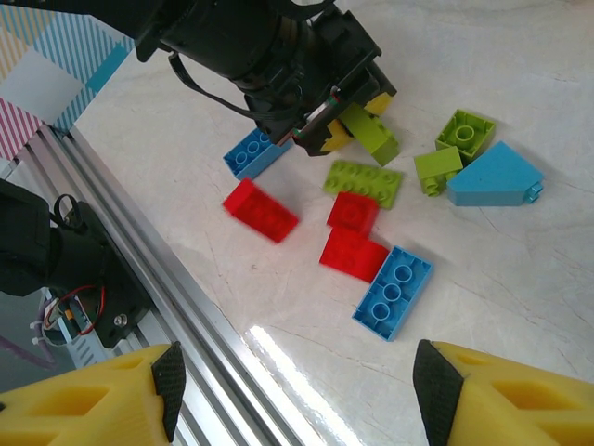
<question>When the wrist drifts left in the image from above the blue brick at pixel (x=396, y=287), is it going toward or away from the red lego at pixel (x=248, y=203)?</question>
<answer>toward</answer>
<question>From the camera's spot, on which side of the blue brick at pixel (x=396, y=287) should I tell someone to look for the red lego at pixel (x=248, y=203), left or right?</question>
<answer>left</answer>
